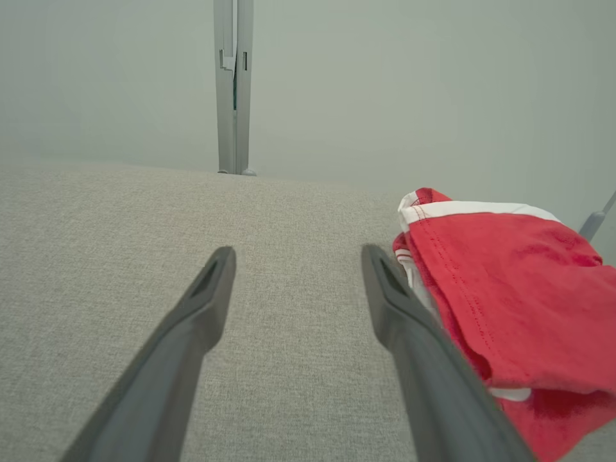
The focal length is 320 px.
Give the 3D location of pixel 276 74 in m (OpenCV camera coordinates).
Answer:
(-0.069, -0.342, 0.686)

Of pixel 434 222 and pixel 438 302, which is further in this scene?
pixel 434 222

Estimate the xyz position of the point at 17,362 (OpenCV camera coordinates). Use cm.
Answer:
(-18.1, 8.2, 18.0)

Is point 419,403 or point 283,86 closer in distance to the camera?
point 419,403

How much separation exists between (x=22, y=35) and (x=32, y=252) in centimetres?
67.0

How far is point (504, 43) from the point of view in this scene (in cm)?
66.6

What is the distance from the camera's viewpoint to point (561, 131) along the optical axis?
76.8cm

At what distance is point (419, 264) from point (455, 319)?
59 mm

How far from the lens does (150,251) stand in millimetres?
275

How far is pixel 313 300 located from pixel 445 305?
0.097 meters

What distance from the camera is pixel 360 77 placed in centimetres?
69.7

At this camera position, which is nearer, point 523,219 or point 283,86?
point 523,219

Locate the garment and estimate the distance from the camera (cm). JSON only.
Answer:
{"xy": [523, 302], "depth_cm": 20.8}

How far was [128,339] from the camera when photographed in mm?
204

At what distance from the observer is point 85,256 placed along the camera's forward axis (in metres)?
0.258

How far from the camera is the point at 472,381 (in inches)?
2.53

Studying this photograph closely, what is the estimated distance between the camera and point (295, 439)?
17.7 cm

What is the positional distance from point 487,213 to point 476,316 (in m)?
0.109
